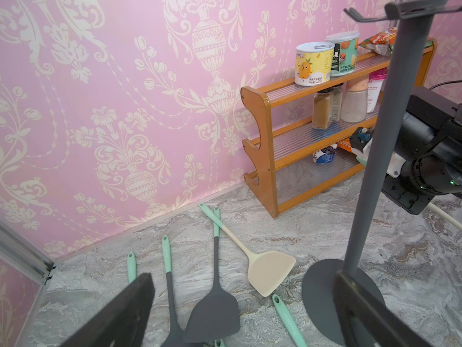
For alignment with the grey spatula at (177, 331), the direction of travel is left.
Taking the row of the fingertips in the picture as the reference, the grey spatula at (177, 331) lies below it.
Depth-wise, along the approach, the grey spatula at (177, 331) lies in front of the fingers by 13.0 cm.
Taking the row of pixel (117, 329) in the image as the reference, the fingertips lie above it.
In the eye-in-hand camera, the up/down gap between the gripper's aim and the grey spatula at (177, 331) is 31.7 cm down.
